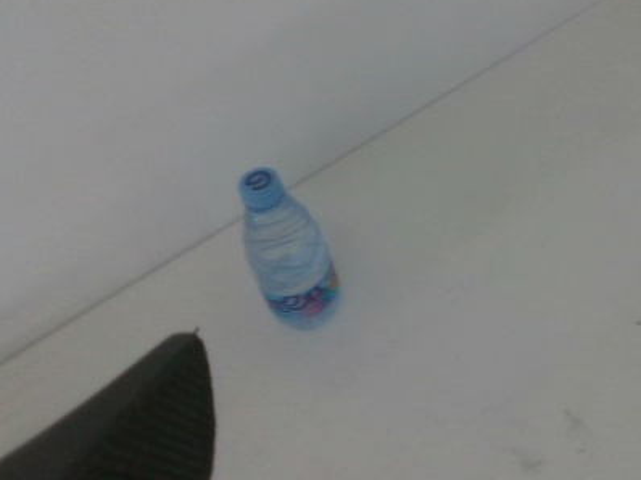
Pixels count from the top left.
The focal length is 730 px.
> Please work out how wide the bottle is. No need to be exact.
6 centimeters
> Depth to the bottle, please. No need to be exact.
56 centimeters
